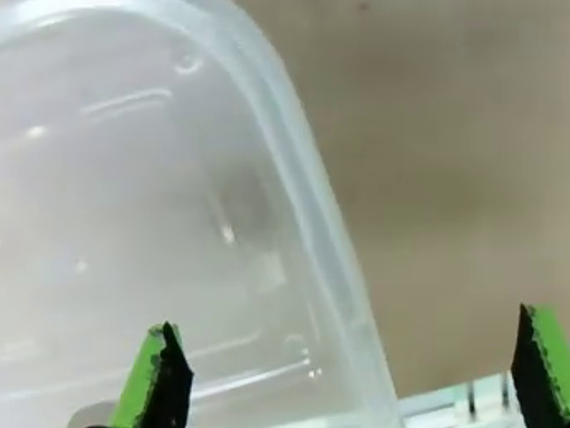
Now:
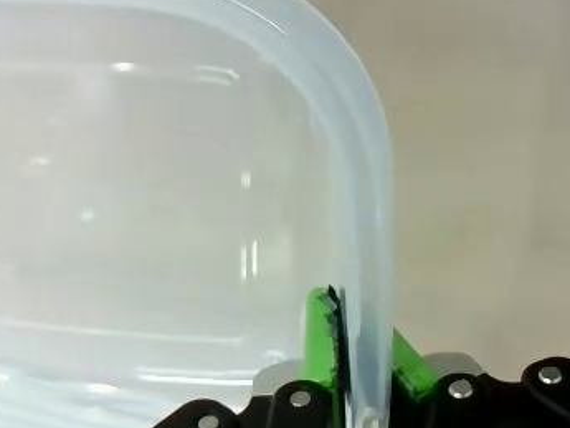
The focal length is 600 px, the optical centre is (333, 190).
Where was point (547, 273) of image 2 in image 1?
[47, 196]
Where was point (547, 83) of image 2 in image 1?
out of view
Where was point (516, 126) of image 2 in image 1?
out of view
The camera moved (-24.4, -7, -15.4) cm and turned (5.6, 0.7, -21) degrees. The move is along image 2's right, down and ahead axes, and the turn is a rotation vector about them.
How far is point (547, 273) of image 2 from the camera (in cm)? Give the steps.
In image 1: (47, 196)
Lens distortion: too large to triangulate
Depth: about 36.3 cm
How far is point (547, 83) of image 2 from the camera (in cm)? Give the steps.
In image 1: out of view, so can't triangulate
Depth: about 32.2 cm
